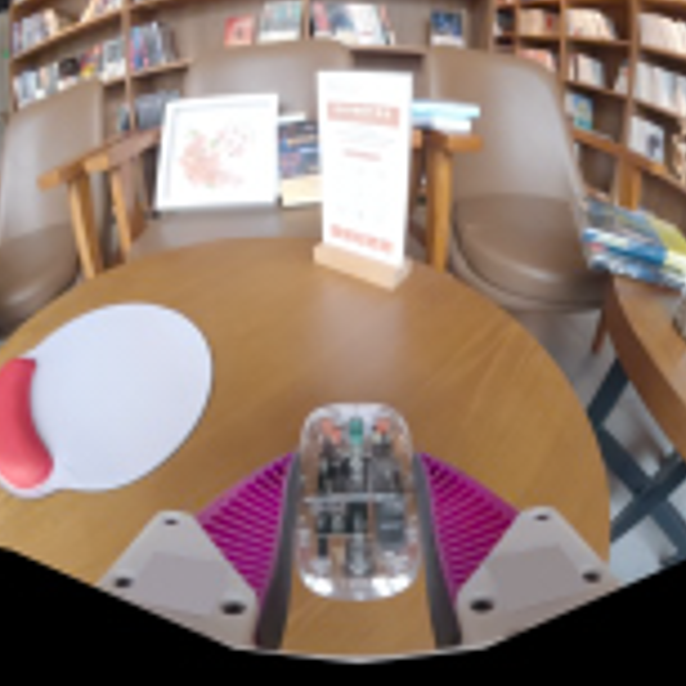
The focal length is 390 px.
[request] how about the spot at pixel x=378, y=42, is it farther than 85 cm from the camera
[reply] yep
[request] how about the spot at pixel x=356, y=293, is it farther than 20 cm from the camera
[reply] yep
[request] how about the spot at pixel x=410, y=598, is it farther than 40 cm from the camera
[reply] nope
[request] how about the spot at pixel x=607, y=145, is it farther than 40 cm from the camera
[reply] yep
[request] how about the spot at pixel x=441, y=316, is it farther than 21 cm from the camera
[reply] yep
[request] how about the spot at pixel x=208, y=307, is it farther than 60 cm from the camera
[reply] nope
